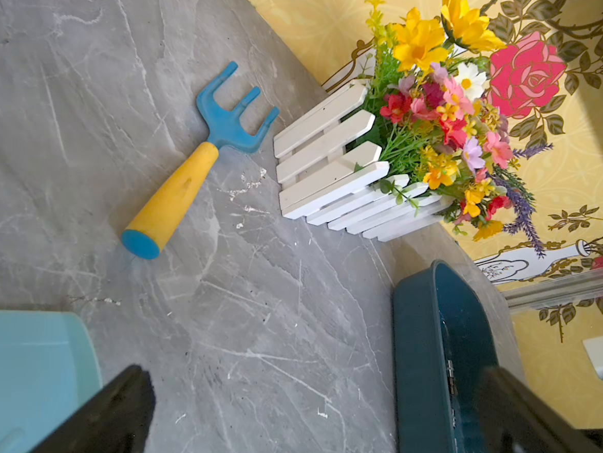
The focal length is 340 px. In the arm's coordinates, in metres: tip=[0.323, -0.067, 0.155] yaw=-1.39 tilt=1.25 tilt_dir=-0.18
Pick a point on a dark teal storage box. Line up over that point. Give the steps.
Dark teal storage box: at (442, 449)
Going straight down, the gripper lands at: (100, 418)
Offset right in the image: about 0.271 m
Offset up in the image: about -0.011 m
Image right, in the arm's axes = (cos(yaw), sin(yaw)) = (cos(-1.39), sin(-1.39)) = (0.180, -0.984)
Image up, in the arm's axes = (-sin(yaw), cos(yaw)) = (0.984, 0.180)
Move = offset right * image right + offset up * image up = 0.271 * (0.180, -0.984) + (-0.011) * (0.984, 0.180) = (0.038, -0.269) m
Goal = tip + move = (0.323, -0.067) + (0.038, -0.269) = (0.361, -0.336) m
Distance to move = sqrt(0.038^2 + (-0.269)^2) = 0.272 m
Lined up already (within 0.02 m)? 0.272 >= 0.02, so no
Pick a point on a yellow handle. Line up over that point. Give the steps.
Yellow handle: at (148, 233)
Going straight down, the gripper lands at: (100, 418)
Offset right in the image: about -0.011 m, after correcting for the viewing angle (in raw pixels, the point is right of the landing spot)
Offset up in the image: about 0.088 m
Image right, in the arm's axes = (cos(yaw), sin(yaw)) = (cos(-1.39), sin(-1.39)) = (0.180, -0.984)
Image up, in the arm's axes = (-sin(yaw), cos(yaw)) = (0.984, 0.180)
Move = offset right * image right + offset up * image up = -0.011 * (0.180, -0.984) + 0.088 * (0.984, 0.180) = (0.085, 0.027) m
Goal = tip + move = (0.323, -0.067) + (0.085, 0.027) = (0.408, -0.040) m
Distance to move = sqrt(0.085^2 + 0.027^2) = 0.089 m
Lined up already (within 0.02 m)? 0.089 >= 0.02, so no
